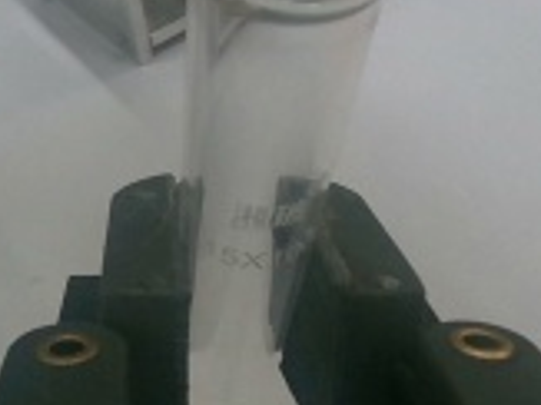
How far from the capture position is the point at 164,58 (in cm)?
32.7

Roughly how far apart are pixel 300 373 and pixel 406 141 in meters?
0.204

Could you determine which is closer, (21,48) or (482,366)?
(482,366)

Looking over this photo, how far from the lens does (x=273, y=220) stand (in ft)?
0.270

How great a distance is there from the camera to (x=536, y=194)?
26.6cm

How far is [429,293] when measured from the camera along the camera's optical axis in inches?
9.43

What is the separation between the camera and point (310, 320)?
89 mm

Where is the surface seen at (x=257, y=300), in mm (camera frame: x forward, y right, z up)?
(90, -2, -12)

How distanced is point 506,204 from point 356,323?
19.6cm

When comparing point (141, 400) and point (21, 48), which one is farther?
point (21, 48)

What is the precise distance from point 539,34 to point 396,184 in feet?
0.346

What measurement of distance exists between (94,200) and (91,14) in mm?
112

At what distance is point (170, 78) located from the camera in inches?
12.54

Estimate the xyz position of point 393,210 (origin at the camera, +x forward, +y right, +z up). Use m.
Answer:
(0.262, 0.042, -0.003)

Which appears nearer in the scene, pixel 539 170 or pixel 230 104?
pixel 230 104

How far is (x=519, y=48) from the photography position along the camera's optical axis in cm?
31.9

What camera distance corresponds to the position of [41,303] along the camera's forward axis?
0.792ft

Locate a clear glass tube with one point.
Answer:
[273,147]
